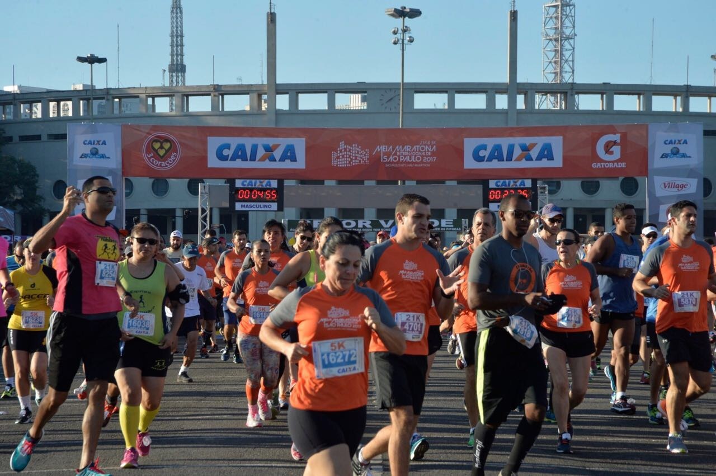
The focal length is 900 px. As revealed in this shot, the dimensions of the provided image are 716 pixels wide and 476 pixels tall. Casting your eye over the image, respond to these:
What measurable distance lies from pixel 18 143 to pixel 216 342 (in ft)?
164

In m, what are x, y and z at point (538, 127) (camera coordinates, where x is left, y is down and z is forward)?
(-4.65, -2.83, 23.19)

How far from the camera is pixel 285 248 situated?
1083 cm

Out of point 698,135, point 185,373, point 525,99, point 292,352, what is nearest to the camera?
point 292,352

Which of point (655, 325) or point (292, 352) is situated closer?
point (292, 352)

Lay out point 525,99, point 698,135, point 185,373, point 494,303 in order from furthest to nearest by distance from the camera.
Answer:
point 525,99, point 698,135, point 185,373, point 494,303

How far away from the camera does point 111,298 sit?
22.1 feet

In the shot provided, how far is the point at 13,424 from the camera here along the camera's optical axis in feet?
29.8

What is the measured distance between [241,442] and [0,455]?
2.05m

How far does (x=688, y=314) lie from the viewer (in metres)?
7.79

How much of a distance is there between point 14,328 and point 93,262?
361 centimetres

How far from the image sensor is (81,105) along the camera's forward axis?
64.0m

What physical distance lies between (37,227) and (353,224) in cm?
3674

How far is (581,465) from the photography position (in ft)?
23.8

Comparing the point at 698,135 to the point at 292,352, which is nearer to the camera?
the point at 292,352

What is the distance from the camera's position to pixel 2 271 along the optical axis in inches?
326

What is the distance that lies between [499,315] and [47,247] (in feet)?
10.4

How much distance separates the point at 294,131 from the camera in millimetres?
23531

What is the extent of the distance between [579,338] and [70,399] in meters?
6.35

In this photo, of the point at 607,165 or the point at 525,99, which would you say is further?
the point at 525,99

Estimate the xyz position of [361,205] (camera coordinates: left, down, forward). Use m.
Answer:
(-0.11, -1.02, 28.52)

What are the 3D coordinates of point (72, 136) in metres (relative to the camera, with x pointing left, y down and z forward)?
(7.23, -2.58, 22.91)

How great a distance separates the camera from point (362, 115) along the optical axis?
5619 cm
